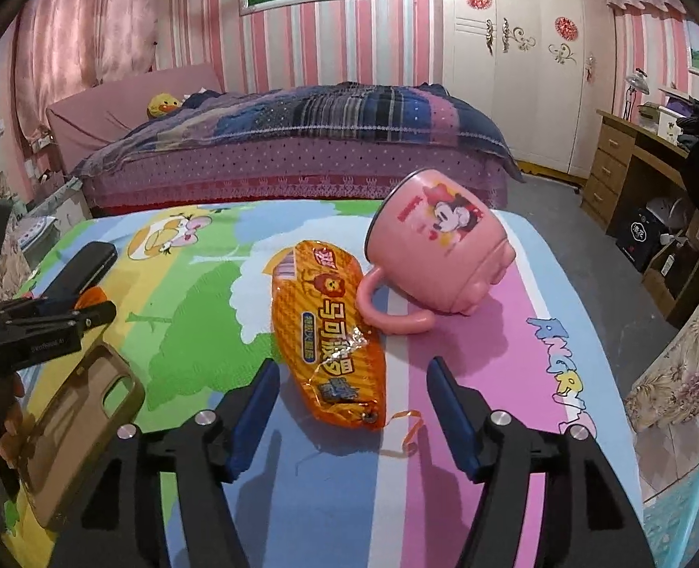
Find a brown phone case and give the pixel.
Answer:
[75, 423]

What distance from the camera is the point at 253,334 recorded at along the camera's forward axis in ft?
0.568

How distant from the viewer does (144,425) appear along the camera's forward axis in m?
0.121

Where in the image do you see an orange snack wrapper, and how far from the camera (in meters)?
[332, 334], 0.140 meters

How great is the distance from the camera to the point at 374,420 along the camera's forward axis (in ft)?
0.386

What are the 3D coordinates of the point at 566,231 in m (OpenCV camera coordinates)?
(1.188, -0.289, 1.232)

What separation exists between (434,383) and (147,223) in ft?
1.156

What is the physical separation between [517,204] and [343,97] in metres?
1.187

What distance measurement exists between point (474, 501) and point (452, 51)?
7.657 feet

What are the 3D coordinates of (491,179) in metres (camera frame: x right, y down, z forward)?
(0.432, -0.319, 0.763)

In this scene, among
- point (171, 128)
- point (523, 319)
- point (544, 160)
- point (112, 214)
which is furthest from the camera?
point (544, 160)

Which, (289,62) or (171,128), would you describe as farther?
(289,62)

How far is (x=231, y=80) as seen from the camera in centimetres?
230.6

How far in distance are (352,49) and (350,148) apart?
2.129 m

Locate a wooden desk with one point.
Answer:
[631, 166]

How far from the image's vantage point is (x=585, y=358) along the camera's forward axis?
14.0cm

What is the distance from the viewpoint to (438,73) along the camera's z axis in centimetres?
204.6

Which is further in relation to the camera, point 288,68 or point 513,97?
point 288,68

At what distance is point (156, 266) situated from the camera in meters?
0.227

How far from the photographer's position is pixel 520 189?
1.633 metres

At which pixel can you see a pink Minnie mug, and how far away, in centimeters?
(439, 255), 14.3 centimeters
